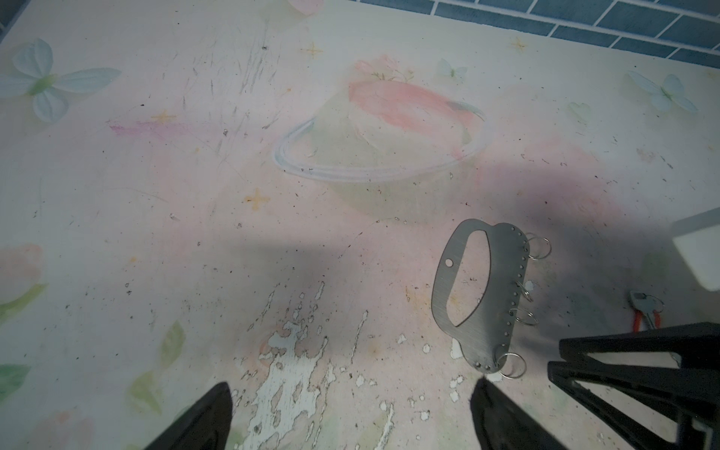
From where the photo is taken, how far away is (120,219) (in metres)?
0.23

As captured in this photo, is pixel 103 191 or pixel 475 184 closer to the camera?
pixel 103 191

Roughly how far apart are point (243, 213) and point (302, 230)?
0.06 metres

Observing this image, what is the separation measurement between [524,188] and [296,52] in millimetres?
326

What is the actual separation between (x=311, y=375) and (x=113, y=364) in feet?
0.49

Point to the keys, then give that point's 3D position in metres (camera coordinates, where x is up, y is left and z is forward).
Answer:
[645,309], at (-0.061, -0.308, 0.263)

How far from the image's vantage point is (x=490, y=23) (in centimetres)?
43.2

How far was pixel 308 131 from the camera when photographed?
28.6 cm

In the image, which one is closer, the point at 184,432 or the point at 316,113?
the point at 184,432

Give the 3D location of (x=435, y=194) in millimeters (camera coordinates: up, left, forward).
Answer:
(52, -95, 279)

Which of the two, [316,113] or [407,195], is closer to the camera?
[407,195]

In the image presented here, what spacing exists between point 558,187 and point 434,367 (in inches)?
10.34

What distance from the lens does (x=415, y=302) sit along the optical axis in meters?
0.23

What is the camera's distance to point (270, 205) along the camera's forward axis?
24.9 cm

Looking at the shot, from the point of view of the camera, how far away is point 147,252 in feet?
0.72

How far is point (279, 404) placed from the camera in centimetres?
19.4

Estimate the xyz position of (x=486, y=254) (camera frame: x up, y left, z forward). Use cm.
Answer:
(-0.9, -14.2, 26.2)

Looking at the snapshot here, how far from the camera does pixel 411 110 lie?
1.044 feet
